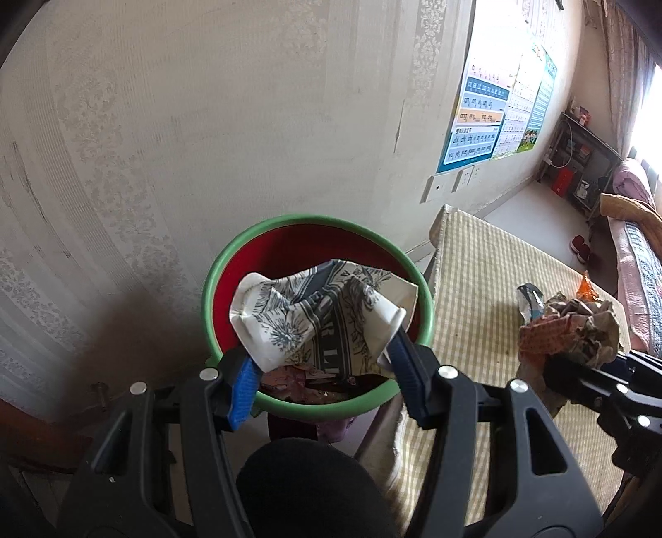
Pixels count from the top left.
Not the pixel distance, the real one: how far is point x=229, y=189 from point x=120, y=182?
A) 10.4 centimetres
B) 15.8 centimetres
B
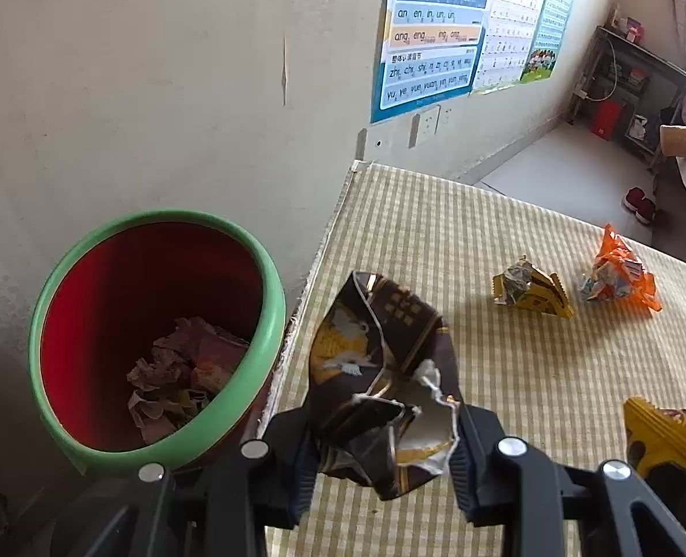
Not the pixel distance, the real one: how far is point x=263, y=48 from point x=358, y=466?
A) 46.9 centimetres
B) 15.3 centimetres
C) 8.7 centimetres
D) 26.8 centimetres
A
